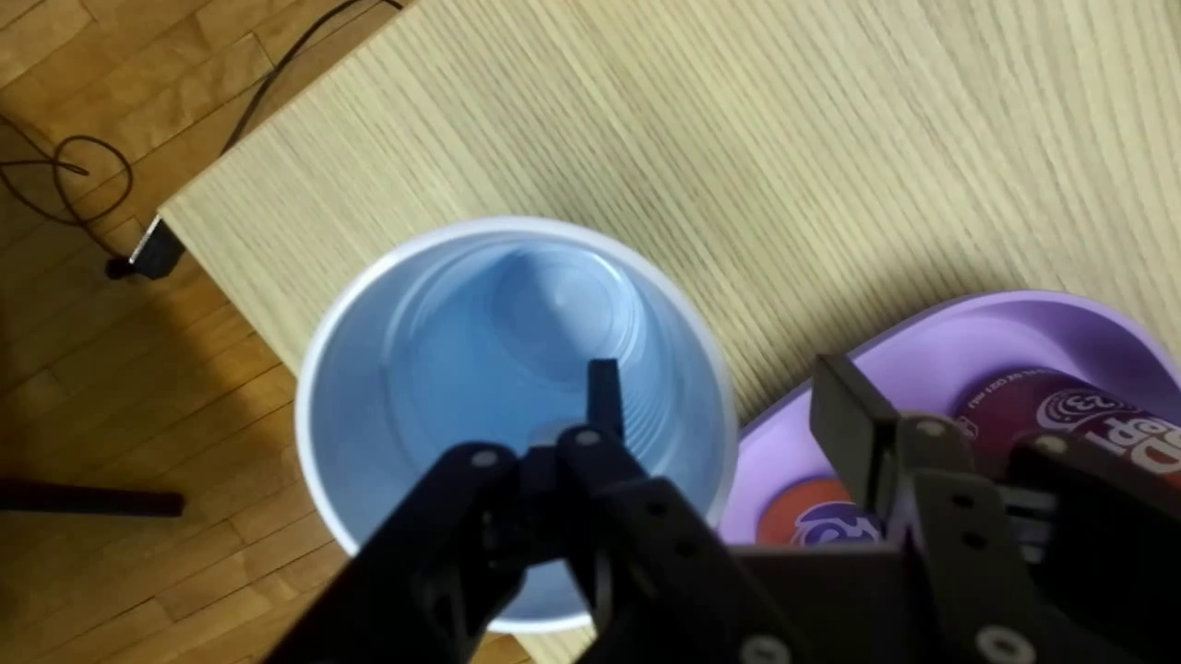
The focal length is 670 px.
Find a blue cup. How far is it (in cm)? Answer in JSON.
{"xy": [465, 330], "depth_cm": 22.1}
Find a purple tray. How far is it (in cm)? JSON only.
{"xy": [982, 335], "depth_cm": 24.8}
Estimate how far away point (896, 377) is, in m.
0.26
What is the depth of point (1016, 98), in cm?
23.1
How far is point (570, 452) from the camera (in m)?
0.12
